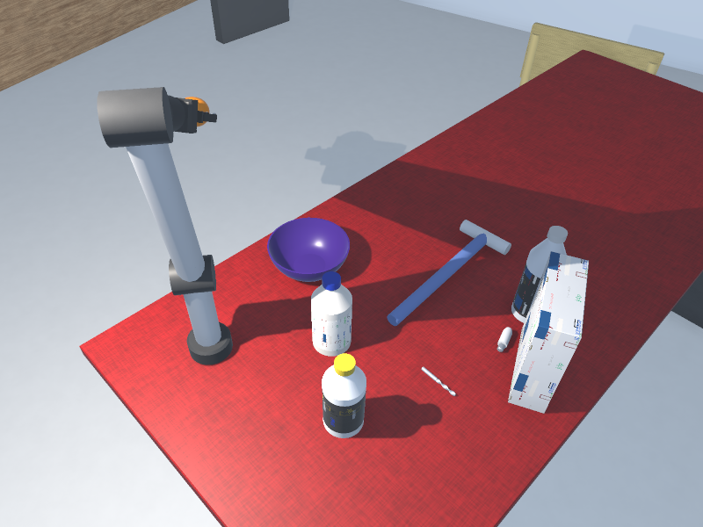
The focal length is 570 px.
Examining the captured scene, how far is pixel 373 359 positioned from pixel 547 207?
0.589 meters

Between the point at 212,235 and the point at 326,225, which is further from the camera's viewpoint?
the point at 212,235

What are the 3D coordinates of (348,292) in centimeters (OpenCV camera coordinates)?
(-0.5, 4.8, 94.1)

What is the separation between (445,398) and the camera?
944 mm

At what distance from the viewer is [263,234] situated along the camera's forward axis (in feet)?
7.909

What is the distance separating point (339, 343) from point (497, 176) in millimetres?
651

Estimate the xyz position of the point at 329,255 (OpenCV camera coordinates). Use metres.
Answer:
(-0.044, -0.017, 1.164)

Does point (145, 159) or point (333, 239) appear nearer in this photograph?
point (145, 159)

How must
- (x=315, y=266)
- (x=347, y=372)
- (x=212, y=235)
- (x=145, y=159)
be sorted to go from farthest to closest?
1. (x=212, y=235)
2. (x=315, y=266)
3. (x=347, y=372)
4. (x=145, y=159)

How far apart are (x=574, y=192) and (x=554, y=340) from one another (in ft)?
2.119

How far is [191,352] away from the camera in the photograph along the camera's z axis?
970 millimetres

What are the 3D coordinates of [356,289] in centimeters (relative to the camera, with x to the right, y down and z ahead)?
(0.9, 5.0, 111.1)

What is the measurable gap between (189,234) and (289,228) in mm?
417

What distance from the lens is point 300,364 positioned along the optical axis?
986 mm

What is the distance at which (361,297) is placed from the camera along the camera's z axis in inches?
43.20

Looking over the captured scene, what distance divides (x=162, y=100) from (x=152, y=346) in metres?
0.562

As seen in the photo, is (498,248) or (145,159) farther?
(498,248)

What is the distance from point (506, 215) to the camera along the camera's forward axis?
1.279 m

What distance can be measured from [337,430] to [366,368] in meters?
0.139

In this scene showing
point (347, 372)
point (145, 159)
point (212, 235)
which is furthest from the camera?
point (212, 235)

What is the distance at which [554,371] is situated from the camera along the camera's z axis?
0.852 m

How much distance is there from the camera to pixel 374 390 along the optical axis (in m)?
0.952

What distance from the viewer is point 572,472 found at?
1.703m
